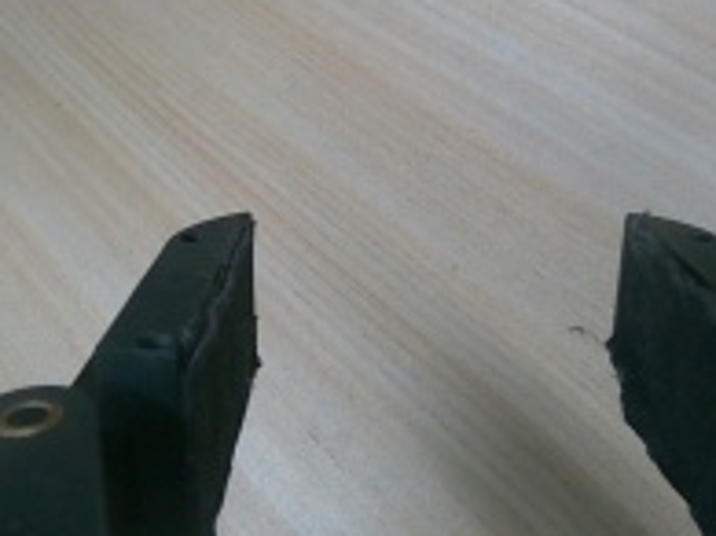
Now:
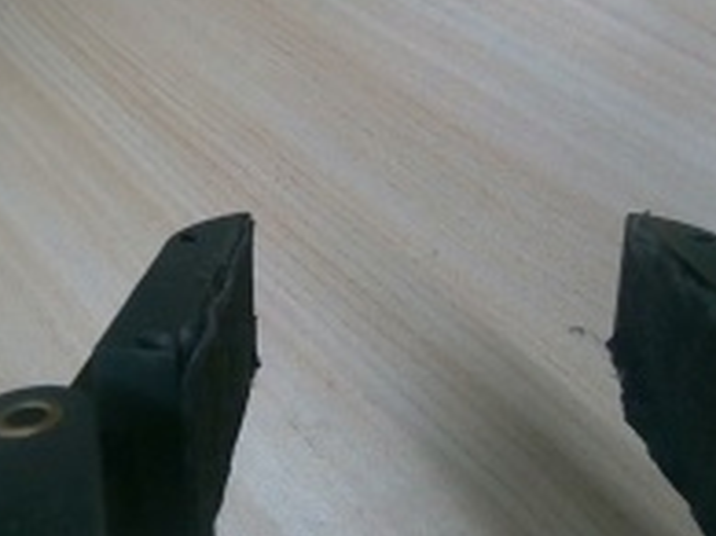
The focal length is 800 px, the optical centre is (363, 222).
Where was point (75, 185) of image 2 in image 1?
[94, 196]
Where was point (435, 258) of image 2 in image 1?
[455, 273]
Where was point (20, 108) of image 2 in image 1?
[39, 118]
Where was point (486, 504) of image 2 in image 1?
[507, 516]
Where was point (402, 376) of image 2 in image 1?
[422, 388]
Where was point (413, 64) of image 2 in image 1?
[432, 81]
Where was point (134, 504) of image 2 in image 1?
on the gripper
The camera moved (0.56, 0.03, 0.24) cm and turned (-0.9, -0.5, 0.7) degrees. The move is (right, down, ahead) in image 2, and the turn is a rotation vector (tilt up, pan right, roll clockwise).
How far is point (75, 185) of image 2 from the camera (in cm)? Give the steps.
Match in image 1: (94, 196)
Lens distortion: small
Without the rotation = (94, 196) rotated by (0.9, 0.5, -0.7) degrees = (101, 187)
Disparity in x = 101 - 75 = 26 px
Pixels from centre = 101 - 363 = -262 px
Depth = (focal length * move right - pixels from centre * move ahead) / disparity = (800 * 0.56 - (-262) * 0.24) / 26 = (448 - (-62.88)) / 26 = 510.88 / 26 = 19.6 cm
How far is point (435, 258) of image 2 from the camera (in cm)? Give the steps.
Match in image 1: (455, 273)
Lens distortion: small
Without the rotation = (455, 273) rotated by (0.9, 0.5, -0.7) degrees = (463, 259)
Disparity in x = 463 - 435 = 28 px
Pixels from centre = 463 - 363 = 100 px
Depth = (focal length * move right - pixels from centre * move ahead) / disparity = (800 * 0.56 - 100 * 0.24) / 28 = (448 - 24) / 28 = 424 / 28 = 15.1 cm
